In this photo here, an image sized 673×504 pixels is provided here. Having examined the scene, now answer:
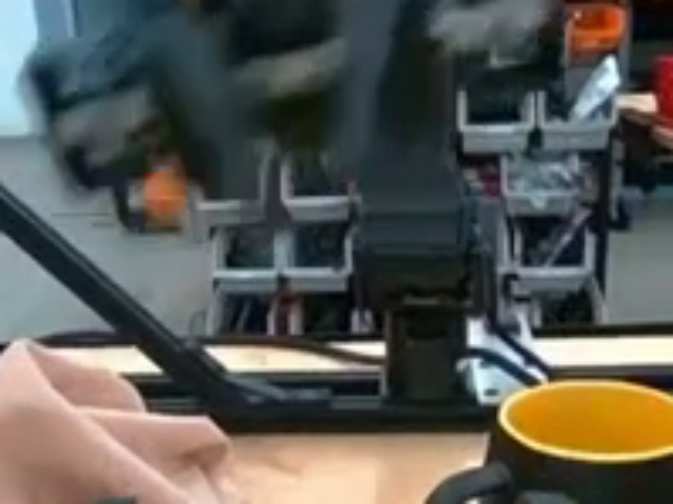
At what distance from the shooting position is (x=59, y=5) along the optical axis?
527.4 centimetres

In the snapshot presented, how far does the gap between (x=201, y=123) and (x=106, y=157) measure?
5.0 centimetres

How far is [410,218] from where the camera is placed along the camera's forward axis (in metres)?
0.700

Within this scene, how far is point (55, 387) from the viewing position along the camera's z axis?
21.71 inches

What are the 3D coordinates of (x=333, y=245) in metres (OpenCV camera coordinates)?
(-0.015, -0.010, 2.388)

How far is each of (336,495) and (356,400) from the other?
4.62 inches

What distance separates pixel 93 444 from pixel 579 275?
1.948 metres

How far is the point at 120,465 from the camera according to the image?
53.8 centimetres

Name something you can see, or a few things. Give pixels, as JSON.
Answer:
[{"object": "black mug", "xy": [593, 502]}]

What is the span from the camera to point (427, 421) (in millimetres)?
744

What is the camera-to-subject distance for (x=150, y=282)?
3.727 m

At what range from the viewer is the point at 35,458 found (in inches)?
20.40

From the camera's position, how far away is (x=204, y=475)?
2.021ft

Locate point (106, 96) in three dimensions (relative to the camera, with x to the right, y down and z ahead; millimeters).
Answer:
(-81, -54, 382)

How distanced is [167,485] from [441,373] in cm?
25.2
